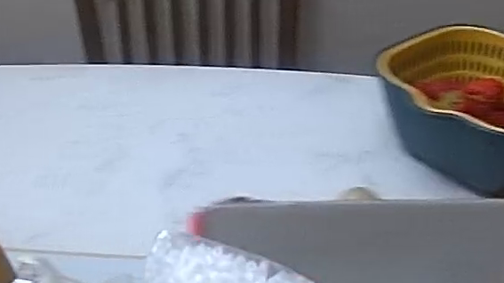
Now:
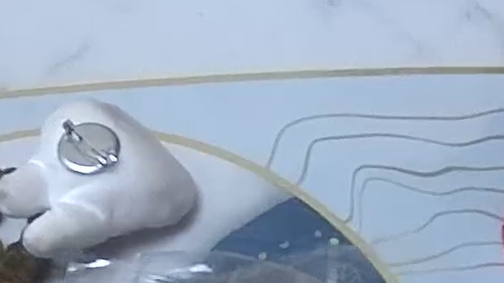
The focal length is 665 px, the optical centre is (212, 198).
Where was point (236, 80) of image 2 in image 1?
[114, 258]
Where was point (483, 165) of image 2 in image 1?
out of view
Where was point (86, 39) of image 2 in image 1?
[48, 228]
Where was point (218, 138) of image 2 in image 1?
out of view
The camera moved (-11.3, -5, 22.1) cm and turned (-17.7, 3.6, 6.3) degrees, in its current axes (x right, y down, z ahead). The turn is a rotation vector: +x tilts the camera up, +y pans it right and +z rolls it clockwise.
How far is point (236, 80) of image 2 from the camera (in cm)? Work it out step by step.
In image 1: (114, 258)
Lens distortion: small
Corrected for the turn = (114, 258) rotated by (17.7, -3.6, -6.3) degrees = (64, 63)
Parallax in x = 64 - 236 = -172 px
Pixels from centre = 64 - 212 = -148 px
Depth = (focal length * move right - pixels from centre * move ahead) / parallax = (665 * (-11.3) - (-148) * 22.1) / (-172) = (-7514.5 - (-3270.8)) / (-172) = -4243.7 / (-172) = 24.7 cm
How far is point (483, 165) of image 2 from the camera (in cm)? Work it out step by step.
In image 1: out of view, so can't triangulate
Depth ≈ 21.4 cm
